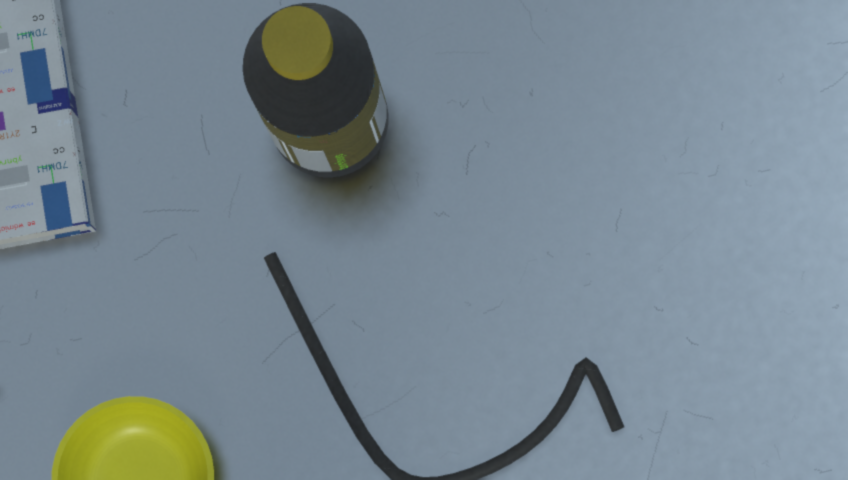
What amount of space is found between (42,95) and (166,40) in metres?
0.069

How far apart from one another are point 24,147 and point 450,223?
0.210 meters

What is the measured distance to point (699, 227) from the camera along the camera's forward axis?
1.354 meters

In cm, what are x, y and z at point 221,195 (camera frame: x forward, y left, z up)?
(137.0, 9.9, 2.2)

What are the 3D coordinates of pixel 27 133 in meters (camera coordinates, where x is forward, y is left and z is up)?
(1.358, 0.192, 0.052)

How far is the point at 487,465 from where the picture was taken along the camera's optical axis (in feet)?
4.376

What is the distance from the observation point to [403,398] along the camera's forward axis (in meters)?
1.348

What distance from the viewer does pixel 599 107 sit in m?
1.367

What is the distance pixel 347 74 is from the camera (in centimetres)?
124.7

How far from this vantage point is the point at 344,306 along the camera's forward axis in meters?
1.357

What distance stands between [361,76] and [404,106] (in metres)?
0.119

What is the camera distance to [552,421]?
133.6 cm

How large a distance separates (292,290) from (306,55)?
0.175m

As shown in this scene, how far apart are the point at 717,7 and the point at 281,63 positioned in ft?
0.859

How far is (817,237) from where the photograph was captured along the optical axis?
53.16 inches

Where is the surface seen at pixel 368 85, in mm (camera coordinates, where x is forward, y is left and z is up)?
(1262, 25, 70)

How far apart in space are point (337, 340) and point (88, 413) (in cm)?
12.5

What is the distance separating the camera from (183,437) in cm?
133.9
